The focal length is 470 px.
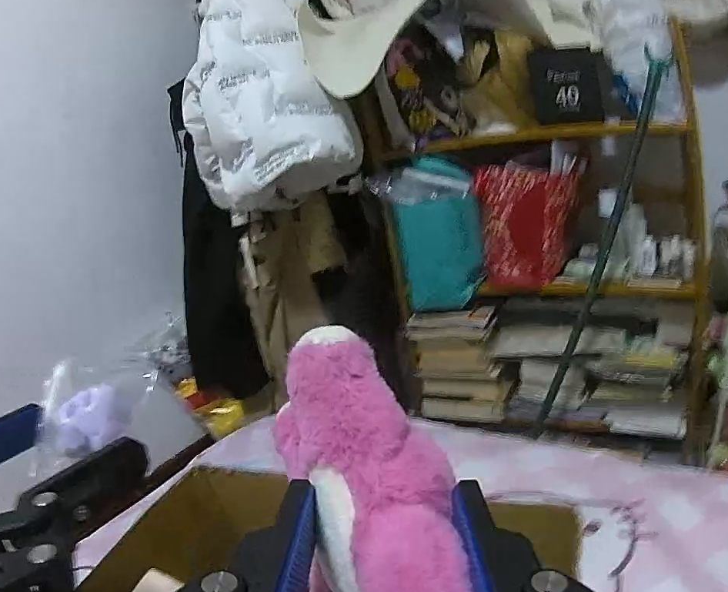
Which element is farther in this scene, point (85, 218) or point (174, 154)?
point (174, 154)

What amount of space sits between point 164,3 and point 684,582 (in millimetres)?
1712

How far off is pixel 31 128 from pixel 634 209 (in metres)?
1.427

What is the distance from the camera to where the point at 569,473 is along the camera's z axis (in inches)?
14.96

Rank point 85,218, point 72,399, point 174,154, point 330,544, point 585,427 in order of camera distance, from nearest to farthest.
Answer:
point 330,544 → point 72,399 → point 585,427 → point 85,218 → point 174,154

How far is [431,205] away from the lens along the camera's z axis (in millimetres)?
942

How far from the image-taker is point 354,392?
0.121 meters

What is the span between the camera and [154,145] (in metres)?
1.210

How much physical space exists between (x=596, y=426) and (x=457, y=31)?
915mm

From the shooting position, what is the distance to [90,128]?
106.3 cm

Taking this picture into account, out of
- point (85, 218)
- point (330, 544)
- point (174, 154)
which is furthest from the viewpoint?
point (174, 154)

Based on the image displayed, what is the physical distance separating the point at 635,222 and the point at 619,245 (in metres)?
0.064

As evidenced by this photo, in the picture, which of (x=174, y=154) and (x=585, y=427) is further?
(x=174, y=154)

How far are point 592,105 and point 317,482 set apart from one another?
929 millimetres

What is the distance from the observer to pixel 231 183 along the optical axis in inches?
33.58

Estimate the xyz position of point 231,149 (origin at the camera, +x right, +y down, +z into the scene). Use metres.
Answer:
(-0.241, -0.273, 0.822)

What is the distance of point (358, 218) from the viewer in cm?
124.7

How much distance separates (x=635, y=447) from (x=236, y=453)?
88.4 centimetres

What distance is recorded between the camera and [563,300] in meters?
0.969

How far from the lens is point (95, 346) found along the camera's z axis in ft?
3.553

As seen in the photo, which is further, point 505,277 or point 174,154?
point 174,154

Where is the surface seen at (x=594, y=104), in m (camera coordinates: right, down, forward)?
(0.438, -0.392, 0.801)

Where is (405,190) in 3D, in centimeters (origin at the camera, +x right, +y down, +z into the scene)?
(8.3, -22.1, 97.2)
